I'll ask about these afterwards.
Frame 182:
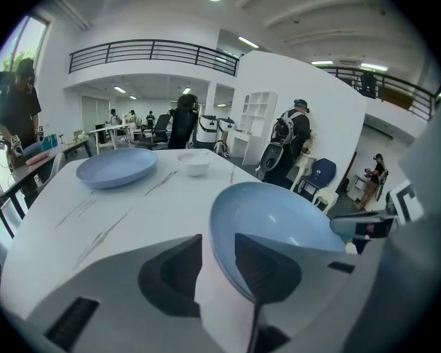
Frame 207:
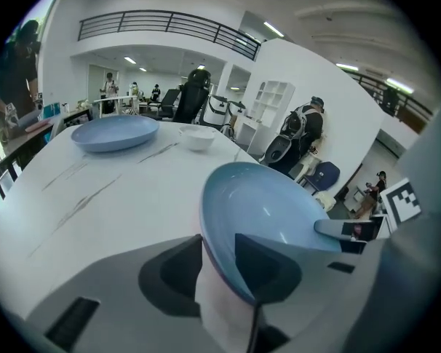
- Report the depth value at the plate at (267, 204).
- Looks like 6.5 inches.
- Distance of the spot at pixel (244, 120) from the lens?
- 105.4 inches from the camera.
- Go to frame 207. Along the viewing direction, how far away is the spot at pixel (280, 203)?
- It's roughly 6.6 inches from the lens.
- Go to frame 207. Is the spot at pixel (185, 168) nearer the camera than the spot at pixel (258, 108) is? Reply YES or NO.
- YES
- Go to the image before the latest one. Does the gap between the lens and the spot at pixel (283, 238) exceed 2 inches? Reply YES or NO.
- YES
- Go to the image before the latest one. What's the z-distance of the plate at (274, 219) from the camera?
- It's about 6.6 inches away.
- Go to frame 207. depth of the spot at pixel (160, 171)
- About 7.4 inches.
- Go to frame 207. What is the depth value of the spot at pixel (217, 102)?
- I'd say 109.9 inches.
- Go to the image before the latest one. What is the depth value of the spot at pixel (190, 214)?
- 7.6 inches, roughly.
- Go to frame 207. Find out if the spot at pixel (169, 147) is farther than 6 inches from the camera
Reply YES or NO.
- YES
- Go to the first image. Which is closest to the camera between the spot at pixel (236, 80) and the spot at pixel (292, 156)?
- It looks like the spot at pixel (292, 156) is nearer.
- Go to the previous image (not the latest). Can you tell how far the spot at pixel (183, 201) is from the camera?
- Approximately 8.6 inches.
